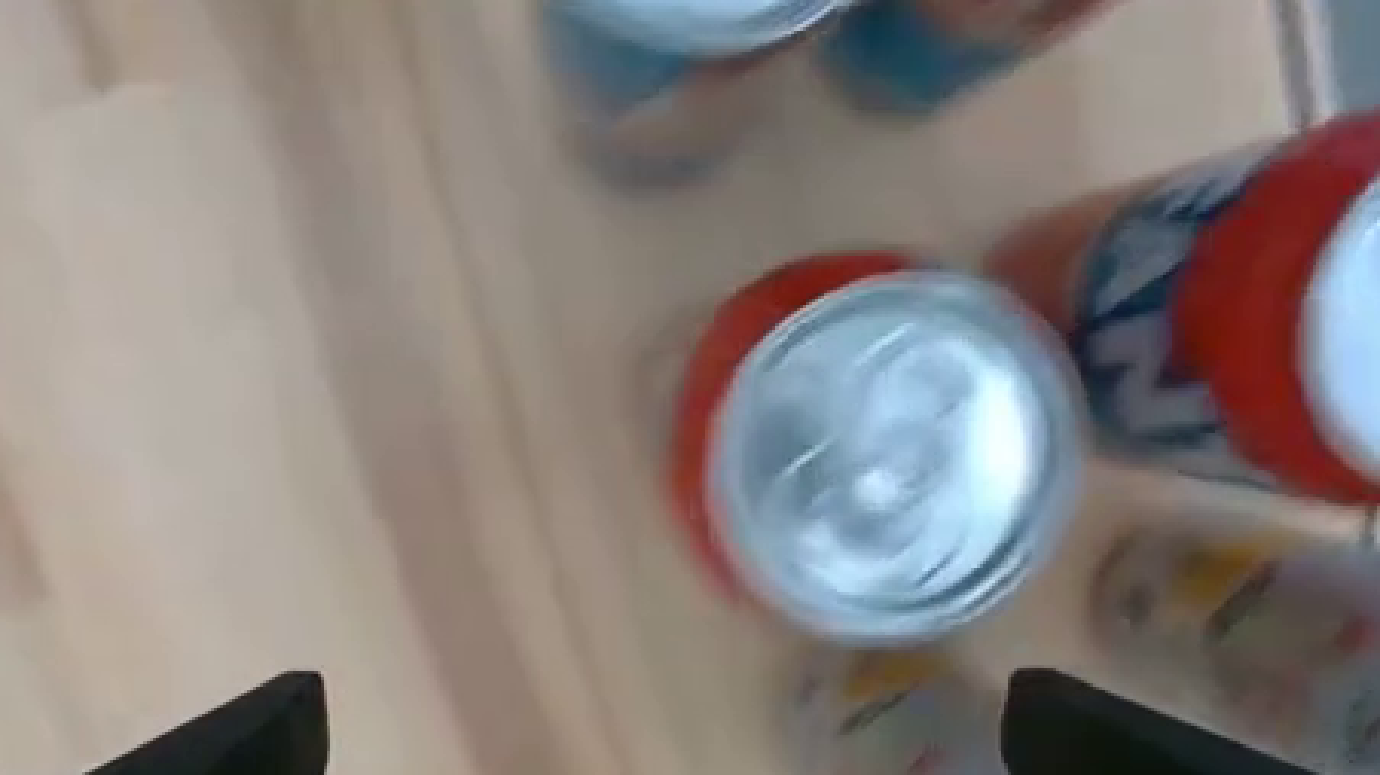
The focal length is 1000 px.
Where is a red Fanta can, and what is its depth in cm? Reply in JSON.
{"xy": [1302, 297], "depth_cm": 14.4}
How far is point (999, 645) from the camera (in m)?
0.281
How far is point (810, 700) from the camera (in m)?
0.260
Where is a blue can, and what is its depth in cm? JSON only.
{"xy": [935, 38], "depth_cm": 19.7}
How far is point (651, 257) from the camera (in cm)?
26.0
